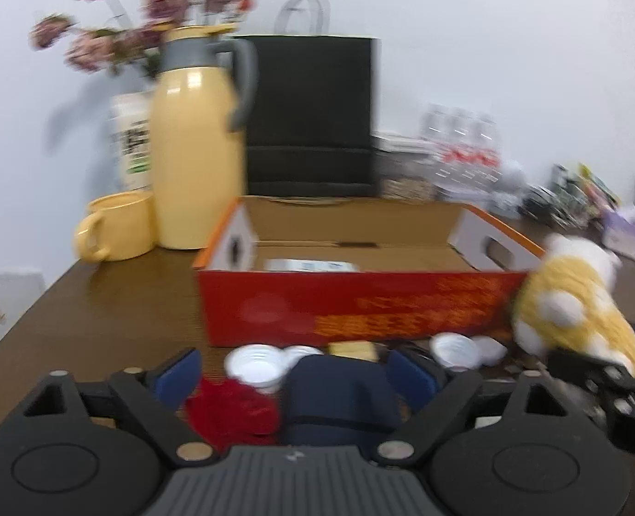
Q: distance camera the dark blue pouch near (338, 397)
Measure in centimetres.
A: 17.8
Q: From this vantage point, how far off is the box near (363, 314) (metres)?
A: 0.258
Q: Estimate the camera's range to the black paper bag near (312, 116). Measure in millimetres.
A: 547
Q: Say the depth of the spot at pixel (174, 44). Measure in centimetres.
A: 36.7
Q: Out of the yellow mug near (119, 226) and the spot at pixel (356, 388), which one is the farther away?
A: yellow mug near (119, 226)
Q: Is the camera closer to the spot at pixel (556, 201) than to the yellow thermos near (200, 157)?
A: No.
